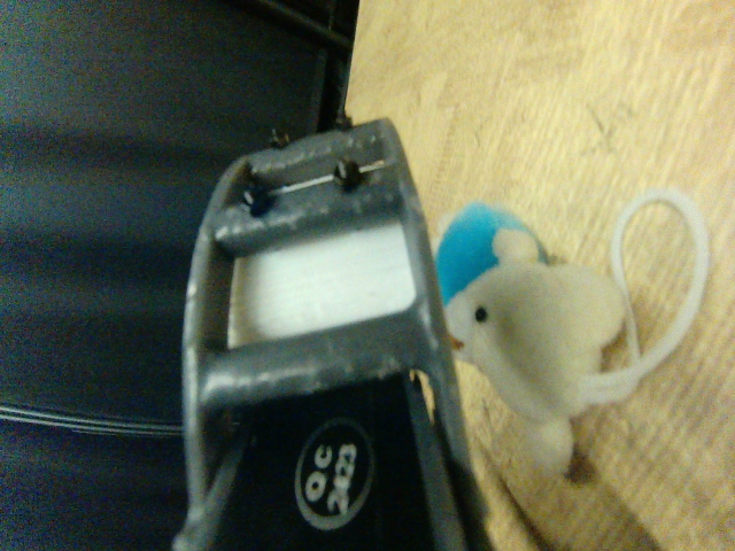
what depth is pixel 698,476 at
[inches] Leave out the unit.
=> 2.0
